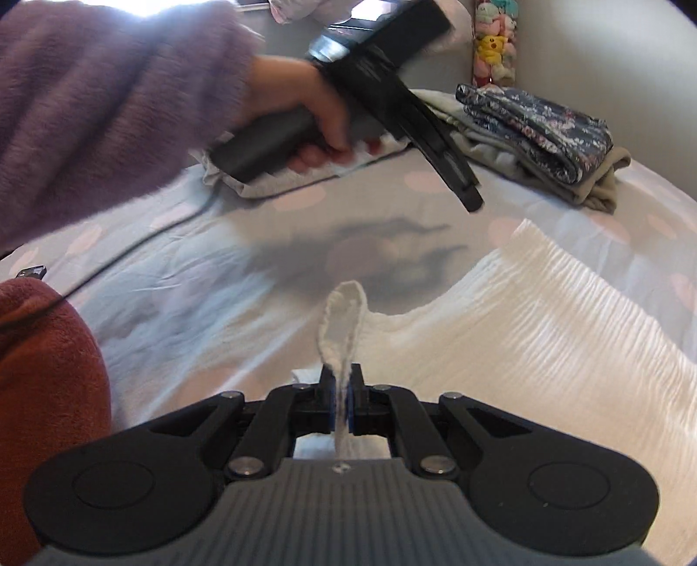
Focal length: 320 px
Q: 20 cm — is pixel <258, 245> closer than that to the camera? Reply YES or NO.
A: NO
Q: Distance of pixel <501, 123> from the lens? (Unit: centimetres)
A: 39.4 cm
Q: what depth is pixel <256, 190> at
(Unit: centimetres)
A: 38.6 cm
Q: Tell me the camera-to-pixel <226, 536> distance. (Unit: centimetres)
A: 3.7 cm
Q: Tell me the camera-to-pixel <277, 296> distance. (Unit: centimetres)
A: 27.2 cm
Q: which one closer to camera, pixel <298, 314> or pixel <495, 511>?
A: pixel <495, 511>
